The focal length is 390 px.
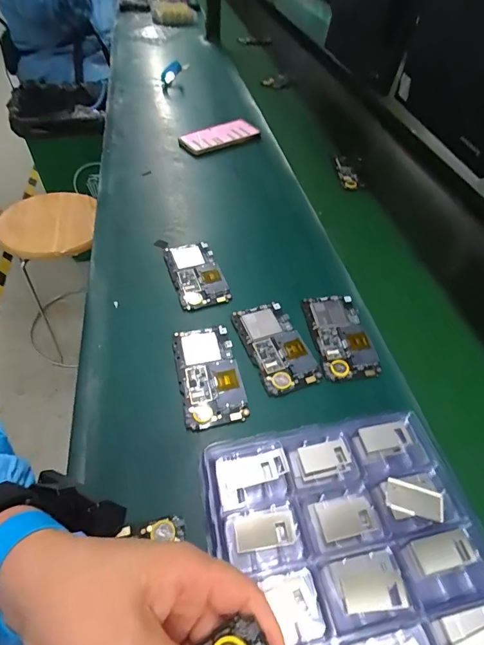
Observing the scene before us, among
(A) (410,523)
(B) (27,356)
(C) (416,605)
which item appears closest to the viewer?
(C) (416,605)

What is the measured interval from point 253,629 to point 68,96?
5.172ft

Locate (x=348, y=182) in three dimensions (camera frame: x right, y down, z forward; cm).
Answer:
(20.2, -26.6, 74.1)

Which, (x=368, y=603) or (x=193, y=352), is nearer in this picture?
(x=368, y=603)

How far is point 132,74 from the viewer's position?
1001mm

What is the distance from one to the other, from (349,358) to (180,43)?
1.116 m

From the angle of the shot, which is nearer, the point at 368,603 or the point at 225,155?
the point at 368,603

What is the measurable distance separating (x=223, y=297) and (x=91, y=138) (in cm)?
97.9

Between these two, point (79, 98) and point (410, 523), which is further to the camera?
point (79, 98)

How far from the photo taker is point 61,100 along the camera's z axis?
4.304ft

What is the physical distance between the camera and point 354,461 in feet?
1.124

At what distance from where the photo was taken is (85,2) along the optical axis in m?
1.210

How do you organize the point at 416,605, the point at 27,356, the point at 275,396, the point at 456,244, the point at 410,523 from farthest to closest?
the point at 27,356 > the point at 456,244 > the point at 275,396 > the point at 410,523 > the point at 416,605

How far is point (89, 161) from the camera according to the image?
1280 mm

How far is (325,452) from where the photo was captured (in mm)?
346

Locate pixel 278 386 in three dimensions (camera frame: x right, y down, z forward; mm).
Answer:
(40, 70, 425)

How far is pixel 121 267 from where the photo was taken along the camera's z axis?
0.547 metres

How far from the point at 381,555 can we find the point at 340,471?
67mm

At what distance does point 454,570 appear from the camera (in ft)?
0.963

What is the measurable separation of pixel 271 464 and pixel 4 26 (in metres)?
1.825

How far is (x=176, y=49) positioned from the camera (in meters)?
1.125

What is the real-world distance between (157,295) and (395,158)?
514mm

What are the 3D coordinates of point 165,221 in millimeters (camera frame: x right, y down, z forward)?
(-120, -158, 611)
